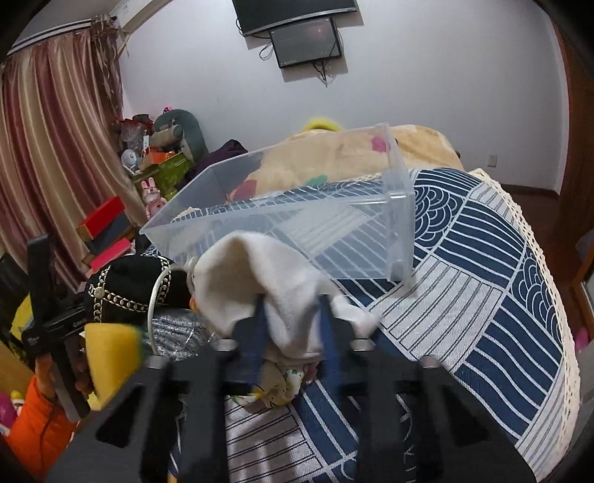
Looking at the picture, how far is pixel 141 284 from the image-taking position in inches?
5.13

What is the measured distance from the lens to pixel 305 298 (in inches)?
4.18

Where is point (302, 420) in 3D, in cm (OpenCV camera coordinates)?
(0.7, 9.7, 10.2)

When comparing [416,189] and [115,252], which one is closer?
[416,189]

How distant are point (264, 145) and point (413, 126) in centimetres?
116.2

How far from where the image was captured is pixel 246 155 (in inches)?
11.46

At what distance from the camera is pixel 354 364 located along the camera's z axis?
0.069 m

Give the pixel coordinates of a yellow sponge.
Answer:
(108,349)

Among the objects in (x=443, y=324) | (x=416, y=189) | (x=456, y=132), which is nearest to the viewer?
(x=443, y=324)

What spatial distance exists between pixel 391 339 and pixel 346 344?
0.068m

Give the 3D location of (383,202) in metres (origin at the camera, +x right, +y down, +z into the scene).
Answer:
(0.049, -0.023, 0.113)

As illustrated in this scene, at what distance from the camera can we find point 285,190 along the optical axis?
324 mm

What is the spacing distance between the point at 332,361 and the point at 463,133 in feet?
5.665

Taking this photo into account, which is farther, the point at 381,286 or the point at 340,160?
the point at 340,160

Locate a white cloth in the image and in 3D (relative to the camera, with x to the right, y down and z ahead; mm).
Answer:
[267,282], at (-10, 16, 102)

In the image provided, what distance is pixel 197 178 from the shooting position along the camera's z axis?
292 millimetres

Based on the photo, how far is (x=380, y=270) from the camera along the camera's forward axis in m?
0.155

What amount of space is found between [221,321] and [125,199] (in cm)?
191.6

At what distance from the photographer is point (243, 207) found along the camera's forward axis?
331mm
